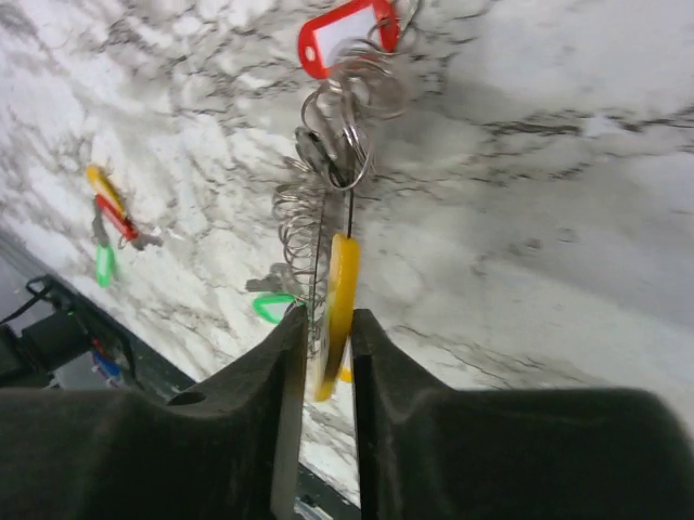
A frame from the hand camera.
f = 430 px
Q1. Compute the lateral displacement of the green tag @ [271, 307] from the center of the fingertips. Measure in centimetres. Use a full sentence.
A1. The side offset from the fingertips to the green tag @ [271, 307] works out to 4.2 cm left.

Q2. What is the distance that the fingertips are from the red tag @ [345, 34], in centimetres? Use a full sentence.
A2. Right now, the red tag @ [345, 34] is 10.4 cm from the gripper tips.

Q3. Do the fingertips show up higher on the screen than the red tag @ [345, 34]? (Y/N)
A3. N.

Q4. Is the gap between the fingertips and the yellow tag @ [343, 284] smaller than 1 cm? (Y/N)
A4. N

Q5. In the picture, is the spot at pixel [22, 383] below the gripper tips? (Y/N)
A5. Y.

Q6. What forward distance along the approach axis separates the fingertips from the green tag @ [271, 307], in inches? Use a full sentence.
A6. The fingertips would draw even with the green tag @ [271, 307] after a forward move of 2.8 in.

